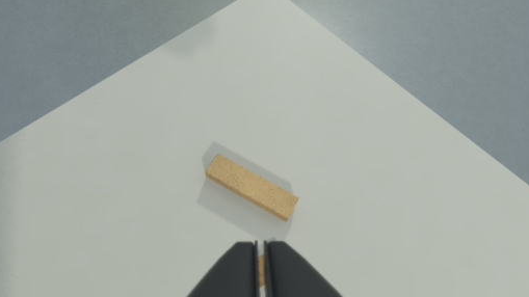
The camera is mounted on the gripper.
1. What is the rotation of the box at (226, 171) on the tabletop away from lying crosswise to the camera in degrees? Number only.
28
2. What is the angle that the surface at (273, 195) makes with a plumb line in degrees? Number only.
90
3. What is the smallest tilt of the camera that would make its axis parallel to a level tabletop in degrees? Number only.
63
